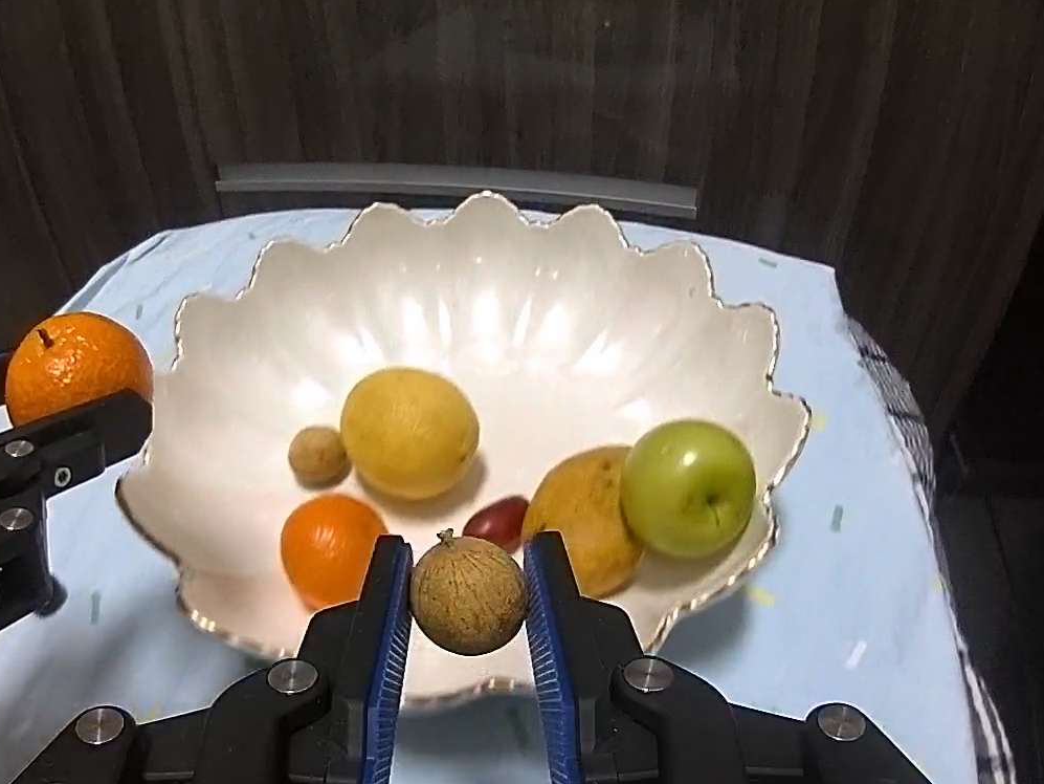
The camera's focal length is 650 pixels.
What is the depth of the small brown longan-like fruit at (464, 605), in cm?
11.2
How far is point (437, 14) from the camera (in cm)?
56.2
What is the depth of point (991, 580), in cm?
51.8
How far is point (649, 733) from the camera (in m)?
0.07
